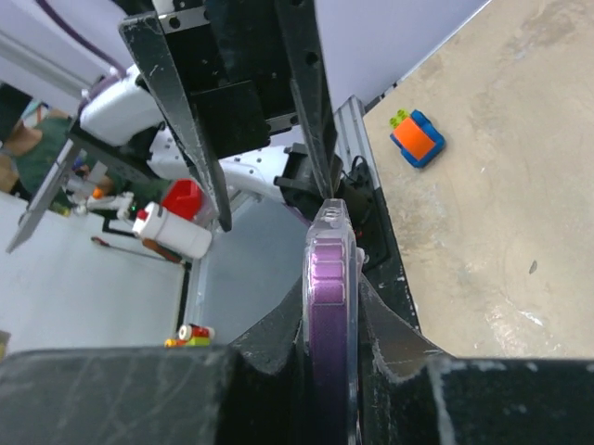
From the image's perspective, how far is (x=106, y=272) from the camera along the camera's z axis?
2791mm

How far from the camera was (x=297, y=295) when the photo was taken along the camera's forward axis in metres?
0.131

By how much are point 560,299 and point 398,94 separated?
457mm

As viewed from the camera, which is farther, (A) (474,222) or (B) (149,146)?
(B) (149,146)

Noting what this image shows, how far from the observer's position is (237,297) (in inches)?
32.34

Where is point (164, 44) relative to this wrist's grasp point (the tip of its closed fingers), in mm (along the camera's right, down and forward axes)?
(-84, -124, 78)

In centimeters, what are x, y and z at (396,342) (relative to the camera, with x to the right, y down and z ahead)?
(2.3, 2.7, 8.9)

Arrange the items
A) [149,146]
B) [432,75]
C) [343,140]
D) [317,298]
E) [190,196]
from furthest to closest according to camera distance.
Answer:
[190,196] > [343,140] > [432,75] > [149,146] > [317,298]

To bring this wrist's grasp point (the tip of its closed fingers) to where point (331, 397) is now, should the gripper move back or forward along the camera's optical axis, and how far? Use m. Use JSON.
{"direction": "back", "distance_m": 0.066}

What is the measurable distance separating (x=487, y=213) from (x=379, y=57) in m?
0.425

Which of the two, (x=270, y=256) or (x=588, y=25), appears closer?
(x=588, y=25)

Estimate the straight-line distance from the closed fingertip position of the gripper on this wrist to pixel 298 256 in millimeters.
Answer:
565

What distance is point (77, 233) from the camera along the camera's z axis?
2835 mm

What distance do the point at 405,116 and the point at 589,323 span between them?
0.367 meters

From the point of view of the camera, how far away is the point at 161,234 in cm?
95.4

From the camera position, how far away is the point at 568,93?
1.386 ft

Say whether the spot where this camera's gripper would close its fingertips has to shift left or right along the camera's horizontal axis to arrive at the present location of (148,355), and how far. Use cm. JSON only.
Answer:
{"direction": "left", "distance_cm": 2.6}

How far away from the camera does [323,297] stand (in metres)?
0.081

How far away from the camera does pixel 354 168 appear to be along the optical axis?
2.168ft

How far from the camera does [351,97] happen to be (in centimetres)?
79.9

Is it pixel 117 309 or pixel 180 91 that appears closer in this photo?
pixel 180 91

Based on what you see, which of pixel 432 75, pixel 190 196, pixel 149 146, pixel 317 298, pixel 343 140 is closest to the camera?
pixel 317 298

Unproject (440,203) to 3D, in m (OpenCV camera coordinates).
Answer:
(0.185, -0.025, 0.505)

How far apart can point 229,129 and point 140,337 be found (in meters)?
2.702

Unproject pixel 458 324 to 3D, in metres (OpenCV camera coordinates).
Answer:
(0.171, 0.109, 0.411)

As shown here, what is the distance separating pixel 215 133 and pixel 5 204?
2967 mm

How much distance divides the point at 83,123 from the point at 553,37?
59.3cm
